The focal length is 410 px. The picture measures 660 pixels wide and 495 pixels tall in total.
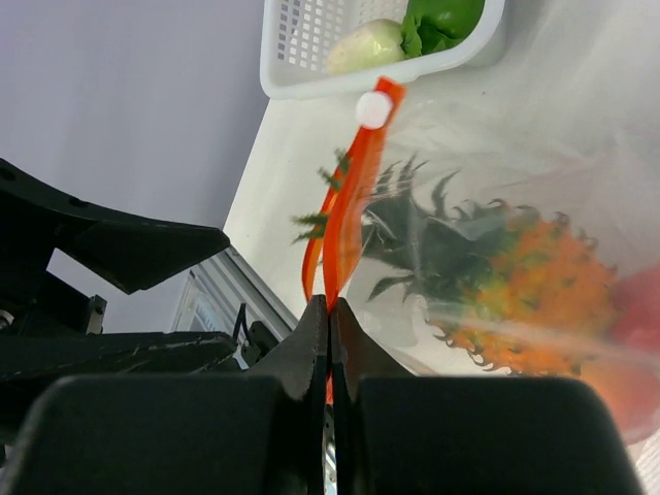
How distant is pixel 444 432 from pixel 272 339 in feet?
1.84

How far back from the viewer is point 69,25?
443 millimetres

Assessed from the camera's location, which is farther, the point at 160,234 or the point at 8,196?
the point at 160,234

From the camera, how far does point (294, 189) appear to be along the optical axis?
55.5 centimetres

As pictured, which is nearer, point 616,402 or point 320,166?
point 616,402

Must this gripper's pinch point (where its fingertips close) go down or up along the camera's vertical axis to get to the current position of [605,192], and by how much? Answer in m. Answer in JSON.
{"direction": "up", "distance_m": 0.066}

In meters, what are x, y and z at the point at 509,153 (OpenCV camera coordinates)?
(0.157, -0.088, 0.360)

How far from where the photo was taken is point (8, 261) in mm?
193

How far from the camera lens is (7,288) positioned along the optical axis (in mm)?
186

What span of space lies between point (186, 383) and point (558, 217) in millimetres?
362

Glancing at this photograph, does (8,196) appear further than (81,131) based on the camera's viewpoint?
No

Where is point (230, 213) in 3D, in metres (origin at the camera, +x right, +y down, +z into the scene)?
(-0.170, -0.062, 0.663)

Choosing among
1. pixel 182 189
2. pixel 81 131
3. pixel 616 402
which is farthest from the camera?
pixel 182 189

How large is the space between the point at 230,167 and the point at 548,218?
1.648 ft

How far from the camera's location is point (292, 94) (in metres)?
0.40

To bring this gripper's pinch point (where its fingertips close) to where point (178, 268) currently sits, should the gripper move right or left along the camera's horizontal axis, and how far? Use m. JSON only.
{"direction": "left", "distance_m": 0.094}

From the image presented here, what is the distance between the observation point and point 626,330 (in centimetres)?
29.9

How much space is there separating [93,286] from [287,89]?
464 mm

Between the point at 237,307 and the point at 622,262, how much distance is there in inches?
20.08

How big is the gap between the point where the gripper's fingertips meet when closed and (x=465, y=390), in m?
0.12

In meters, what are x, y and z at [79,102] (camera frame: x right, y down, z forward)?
(-0.312, -0.183, 0.490)

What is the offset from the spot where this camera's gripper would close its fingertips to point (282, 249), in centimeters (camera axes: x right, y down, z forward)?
(-7.2, -2.3, 42.4)

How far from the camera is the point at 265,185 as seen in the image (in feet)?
1.97

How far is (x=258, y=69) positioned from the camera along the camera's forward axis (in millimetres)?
610

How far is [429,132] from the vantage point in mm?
414

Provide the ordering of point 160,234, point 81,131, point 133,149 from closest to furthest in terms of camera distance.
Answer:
point 160,234 → point 81,131 → point 133,149

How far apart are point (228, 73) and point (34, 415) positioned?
630 millimetres
